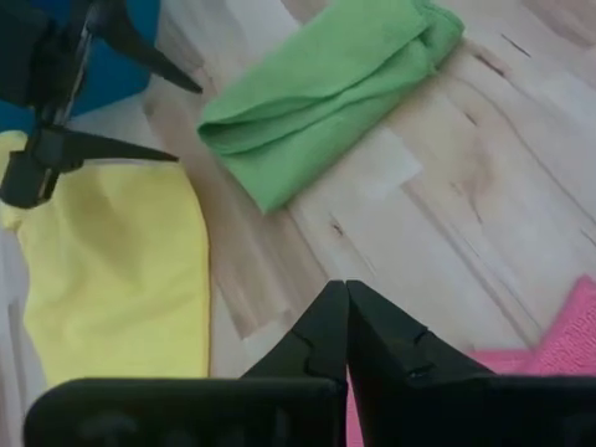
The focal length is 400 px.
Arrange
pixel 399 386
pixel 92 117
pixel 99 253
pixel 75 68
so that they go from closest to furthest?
pixel 399 386 < pixel 75 68 < pixel 99 253 < pixel 92 117

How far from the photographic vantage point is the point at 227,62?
15.29 inches

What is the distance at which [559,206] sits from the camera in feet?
0.77

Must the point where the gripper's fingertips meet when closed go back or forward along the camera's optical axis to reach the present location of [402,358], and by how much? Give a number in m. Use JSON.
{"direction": "back", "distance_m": 0.045}

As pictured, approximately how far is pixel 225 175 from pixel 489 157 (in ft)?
0.68

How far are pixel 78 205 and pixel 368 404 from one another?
13.99 inches

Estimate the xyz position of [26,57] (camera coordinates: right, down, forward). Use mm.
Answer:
(-162, -99, 241)

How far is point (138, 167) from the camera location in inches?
13.78

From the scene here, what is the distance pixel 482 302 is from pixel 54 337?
33.8cm

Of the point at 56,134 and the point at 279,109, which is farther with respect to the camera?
the point at 279,109

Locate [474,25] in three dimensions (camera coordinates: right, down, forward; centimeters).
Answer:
(13.0, -14.6, 29.4)

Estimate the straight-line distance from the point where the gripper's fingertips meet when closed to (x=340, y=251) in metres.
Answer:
0.17

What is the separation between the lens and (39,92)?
259mm

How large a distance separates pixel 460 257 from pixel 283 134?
0.15 meters

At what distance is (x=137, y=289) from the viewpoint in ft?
1.11

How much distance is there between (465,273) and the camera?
0.24m

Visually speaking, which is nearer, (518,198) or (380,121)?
(518,198)

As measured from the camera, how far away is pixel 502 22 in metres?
0.28

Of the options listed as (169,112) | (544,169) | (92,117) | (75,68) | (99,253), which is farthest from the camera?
(92,117)

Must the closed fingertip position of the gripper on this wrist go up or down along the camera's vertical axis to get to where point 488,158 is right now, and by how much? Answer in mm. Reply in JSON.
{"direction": "up", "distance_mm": 62}

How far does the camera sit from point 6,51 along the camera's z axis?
0.24 meters

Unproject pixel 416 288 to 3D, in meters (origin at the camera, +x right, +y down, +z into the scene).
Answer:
(0.075, 0.041, 0.252)

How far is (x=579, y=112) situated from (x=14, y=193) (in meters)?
0.36

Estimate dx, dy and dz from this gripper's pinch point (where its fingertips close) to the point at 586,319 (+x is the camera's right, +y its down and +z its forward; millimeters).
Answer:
(138, 31, 96)

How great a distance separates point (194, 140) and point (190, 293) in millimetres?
143

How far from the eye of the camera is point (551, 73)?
25.9 centimetres
